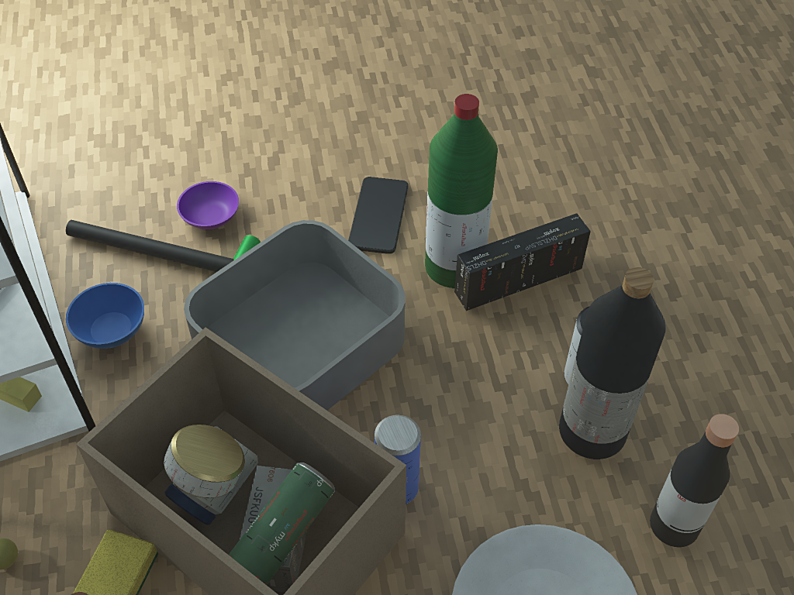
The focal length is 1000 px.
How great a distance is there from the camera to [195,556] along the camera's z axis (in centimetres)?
107.5

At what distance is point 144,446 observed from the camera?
3.912 feet

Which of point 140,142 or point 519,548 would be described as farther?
point 140,142

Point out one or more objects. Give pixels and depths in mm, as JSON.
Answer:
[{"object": "bottle", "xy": [458, 190], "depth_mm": 1284}, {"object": "bin", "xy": [305, 310], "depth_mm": 1413}]

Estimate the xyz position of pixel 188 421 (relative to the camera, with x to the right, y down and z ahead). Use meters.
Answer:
(-0.260, 0.154, 1.248)

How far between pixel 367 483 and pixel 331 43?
0.921 m

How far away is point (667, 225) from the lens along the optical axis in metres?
1.519

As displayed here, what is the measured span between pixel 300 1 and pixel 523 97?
475mm

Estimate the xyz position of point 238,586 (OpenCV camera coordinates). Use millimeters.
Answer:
(-164, 300, 1036)

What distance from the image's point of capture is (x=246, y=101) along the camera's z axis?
1690 mm

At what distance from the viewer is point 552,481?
4.107ft

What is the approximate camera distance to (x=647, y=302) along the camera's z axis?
1.068 metres

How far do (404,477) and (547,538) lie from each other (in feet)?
0.700

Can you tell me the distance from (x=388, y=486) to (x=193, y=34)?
1064mm

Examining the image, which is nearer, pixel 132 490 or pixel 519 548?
pixel 132 490

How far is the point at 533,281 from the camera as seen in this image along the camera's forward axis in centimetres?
143.3

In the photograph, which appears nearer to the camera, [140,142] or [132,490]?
[132,490]

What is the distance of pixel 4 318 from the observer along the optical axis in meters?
1.201
